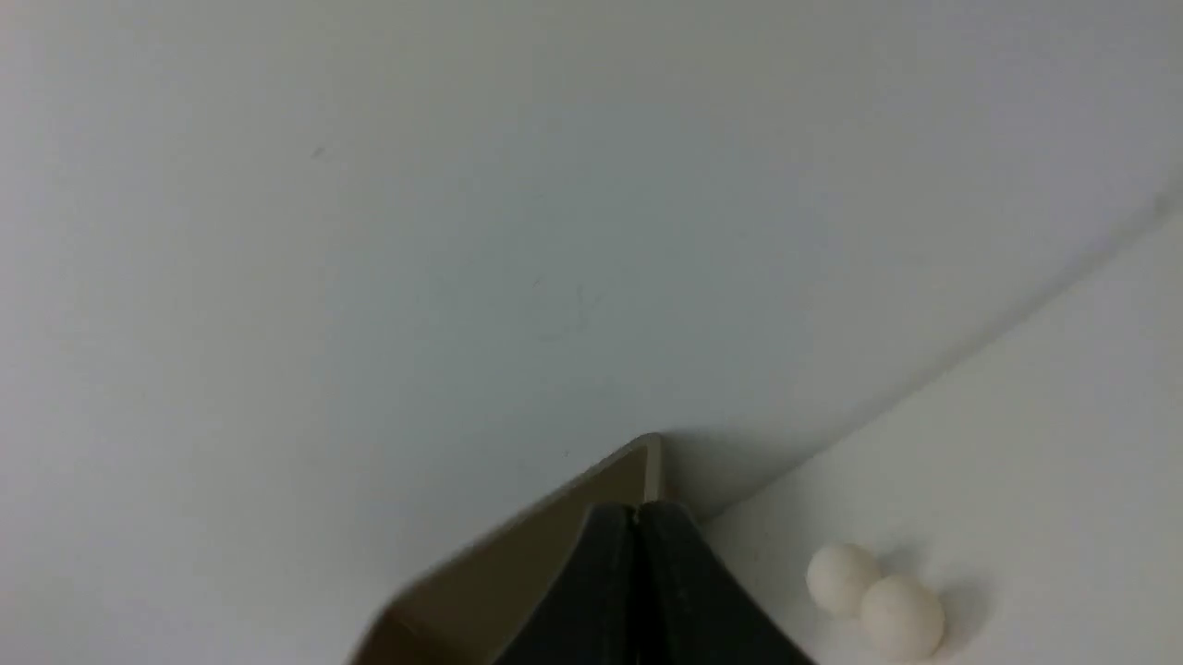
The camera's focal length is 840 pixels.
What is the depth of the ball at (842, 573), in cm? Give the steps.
Physical span ≈ 4.1 cm
Edges: (821, 607), (859, 546)
Span in the image = √((859 - 821)² + (607 - 546)²) = 72 px
Depth = focal length · physical span / span in the image = 840 · 4.1 / 72 = 47.8 cm
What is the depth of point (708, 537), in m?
0.640
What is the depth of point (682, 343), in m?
0.605
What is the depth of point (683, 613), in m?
0.085
